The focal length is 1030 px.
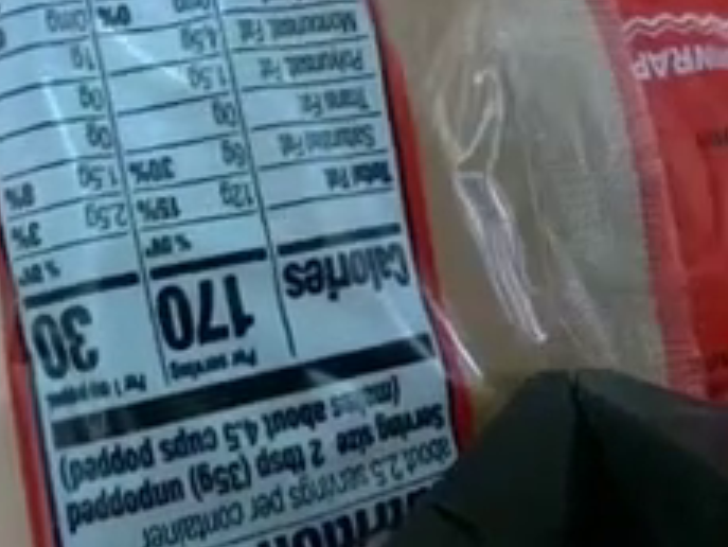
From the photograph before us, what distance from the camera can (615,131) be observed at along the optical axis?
0.128 m

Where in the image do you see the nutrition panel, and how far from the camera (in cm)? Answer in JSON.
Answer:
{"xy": [274, 529], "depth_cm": 11.0}

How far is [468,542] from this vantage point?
2.72 inches

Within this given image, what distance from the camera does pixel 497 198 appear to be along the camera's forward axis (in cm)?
12.7

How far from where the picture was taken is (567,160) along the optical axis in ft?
0.418

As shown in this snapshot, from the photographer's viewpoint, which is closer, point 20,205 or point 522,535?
point 522,535

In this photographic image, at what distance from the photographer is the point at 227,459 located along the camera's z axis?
0.110m

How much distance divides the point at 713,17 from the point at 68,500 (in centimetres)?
10.0

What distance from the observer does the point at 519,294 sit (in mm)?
124

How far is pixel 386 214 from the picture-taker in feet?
0.384

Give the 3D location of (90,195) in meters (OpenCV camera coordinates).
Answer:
(-0.029, -0.008, 0.113)

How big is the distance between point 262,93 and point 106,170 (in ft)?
0.061

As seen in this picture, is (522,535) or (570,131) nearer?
(522,535)

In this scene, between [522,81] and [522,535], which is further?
[522,81]

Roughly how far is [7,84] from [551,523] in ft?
0.252

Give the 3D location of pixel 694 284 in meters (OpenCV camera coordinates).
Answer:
(0.041, 0.001, 0.125)

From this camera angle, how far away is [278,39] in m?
0.118

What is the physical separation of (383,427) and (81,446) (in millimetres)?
31
